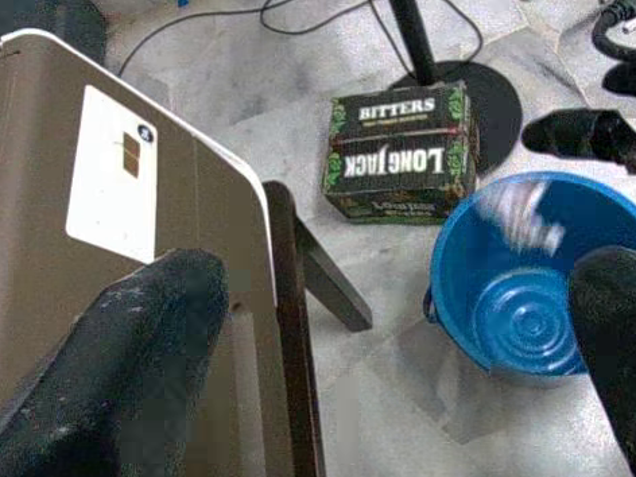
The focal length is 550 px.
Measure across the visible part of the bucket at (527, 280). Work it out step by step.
Real size: about 26.4 cm
Opposite edges: (468, 355), (604, 184)
Size in the image = sqrt((604 - 468)^2 + (355 - 184)^2) = 218 px
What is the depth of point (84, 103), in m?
0.286
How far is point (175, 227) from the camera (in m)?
0.316
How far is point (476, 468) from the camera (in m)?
0.788
